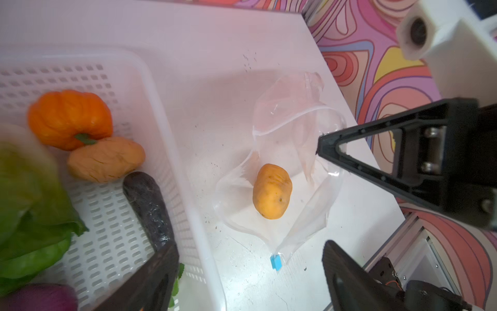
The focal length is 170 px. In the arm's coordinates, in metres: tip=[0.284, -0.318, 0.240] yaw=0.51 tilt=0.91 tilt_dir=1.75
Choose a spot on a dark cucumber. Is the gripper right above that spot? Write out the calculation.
Dark cucumber: pixel (142, 191)
Where the gripper would land: (205, 239)
Offset right in the picture ≈ -0.082 m
Offset up in the picture ≈ 0.055 m
Picture right, in the arm's axes = (cos(yaw), sin(yaw)) = (cos(0.51), sin(0.51)) = (0.873, 0.488)
Picture up, in the arm's axes = (-sin(yaw), cos(yaw)) = (-0.488, 0.873)
Move = offset right * picture right + offset up * picture up = -0.082 * (0.873, 0.488) + 0.055 * (-0.488, 0.873) = (-0.098, 0.008) m
New position = tip + move = (0.284, -0.318) + (-0.098, 0.008) = (0.186, -0.310) m
Distance to move = sqrt((-0.098)^2 + 0.008^2) = 0.098 m
Lined up (within 0.02 m)? 0.098 >= 0.02, so no
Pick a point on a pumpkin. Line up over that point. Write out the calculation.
Pumpkin: pixel (70, 117)
Where the gripper would land: (205, 239)
Offset right in the picture ≈ -0.170 m
Offset up in the picture ≈ 0.128 m
Picture right, in the arm's axes = (cos(yaw), sin(yaw)) = (cos(0.51), sin(0.51)) = (0.873, 0.488)
Picture up, in the arm's axes = (-sin(yaw), cos(yaw)) = (-0.488, 0.873)
Move = offset right * picture right + offset up * picture up = -0.170 * (0.873, 0.488) + 0.128 * (-0.488, 0.873) = (-0.211, 0.029) m
New position = tip + move = (0.284, -0.318) + (-0.211, 0.029) = (0.073, -0.289) m
Distance to move = sqrt((-0.211)^2 + 0.029^2) = 0.213 m
Lined up already (within 0.02 m)? 0.213 >= 0.02, so no
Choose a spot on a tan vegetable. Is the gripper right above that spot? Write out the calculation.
Tan vegetable: pixel (273, 183)
Where the gripper would land: (205, 239)
Offset right in the picture ≈ 0.095 m
Offset up in the picture ≈ 0.069 m
Picture right, in the arm's axes = (cos(yaw), sin(yaw)) = (cos(0.51), sin(0.51)) = (0.873, 0.488)
Picture up, in the arm's axes = (-sin(yaw), cos(yaw)) = (-0.488, 0.873)
Move = offset right * picture right + offset up * picture up = 0.095 * (0.873, 0.488) + 0.069 * (-0.488, 0.873) = (0.049, 0.107) m
New position = tip + move = (0.284, -0.318) + (0.049, 0.107) = (0.333, -0.211) m
Distance to move = sqrt(0.049^2 + 0.107^2) = 0.118 m
Lined up (within 0.02 m)? 0.118 >= 0.02, so no
